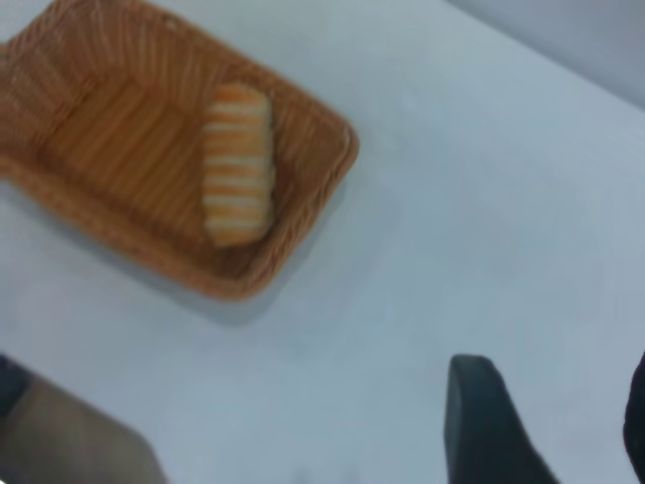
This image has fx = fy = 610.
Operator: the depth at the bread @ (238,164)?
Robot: Approximately 52.3 centimeters.
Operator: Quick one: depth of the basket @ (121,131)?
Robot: I'd say 58.6 centimeters.
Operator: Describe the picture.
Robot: A blurry view from above shows a brown woven basket holding a striped loaf of bread on a pale surface, with dark gripper fingers at the lower right.
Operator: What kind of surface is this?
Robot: It is a plain, pale white or light grey surface, like a tabletop.
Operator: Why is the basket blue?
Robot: It isn't blue; it's brown.
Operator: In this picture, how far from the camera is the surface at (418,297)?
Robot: About 58.0 centimeters.
